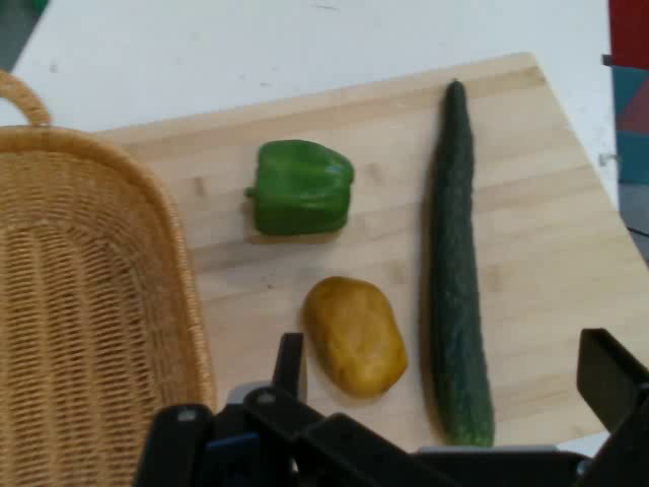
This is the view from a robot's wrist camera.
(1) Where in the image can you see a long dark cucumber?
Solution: 458,275
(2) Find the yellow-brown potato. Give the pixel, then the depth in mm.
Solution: 355,336, 426 mm
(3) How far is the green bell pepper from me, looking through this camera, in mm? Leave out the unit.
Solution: 464
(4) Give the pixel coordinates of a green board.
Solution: Not in frame.
